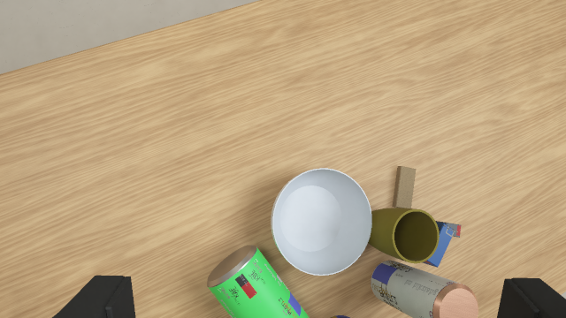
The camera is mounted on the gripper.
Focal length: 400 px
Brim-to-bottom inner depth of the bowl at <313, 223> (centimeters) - 4cm
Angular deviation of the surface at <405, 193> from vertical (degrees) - 90°
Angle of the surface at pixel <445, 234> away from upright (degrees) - 89°
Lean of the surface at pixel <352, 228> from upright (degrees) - 34°
